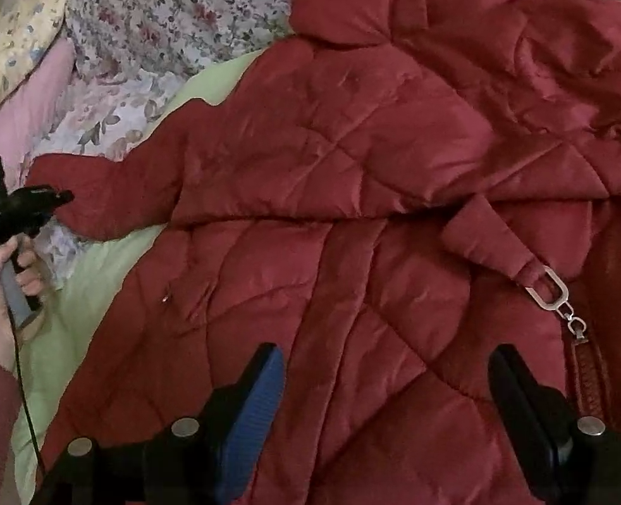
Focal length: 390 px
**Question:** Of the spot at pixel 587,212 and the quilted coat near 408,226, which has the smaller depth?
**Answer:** Comparing the spot at pixel 587,212 and the quilted coat near 408,226, the smaller distance from the camera belongs to the spot at pixel 587,212.

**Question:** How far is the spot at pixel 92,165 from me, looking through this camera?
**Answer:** From the look of it, the spot at pixel 92,165 is 55.9 cm from the camera.

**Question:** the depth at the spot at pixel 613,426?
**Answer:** From where the picture was taken, the spot at pixel 613,426 is about 10.4 cm away.

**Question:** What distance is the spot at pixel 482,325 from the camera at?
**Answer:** From the lens, the spot at pixel 482,325 is about 17.0 cm away.

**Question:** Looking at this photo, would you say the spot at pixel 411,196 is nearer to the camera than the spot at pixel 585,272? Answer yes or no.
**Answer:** No

